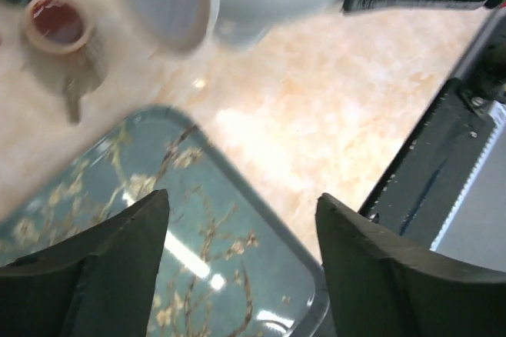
The direction the mug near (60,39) must move sideways to be horizontally centred in the image is right.
Measured against the tray near (241,292), the mug falls to the left in the image.
Pushing the tray near (241,292) to the mug moves it, in depth from the camera, closer
The tray near (241,292) is the target; the vertical direction the mug needs to travel in the image is down.
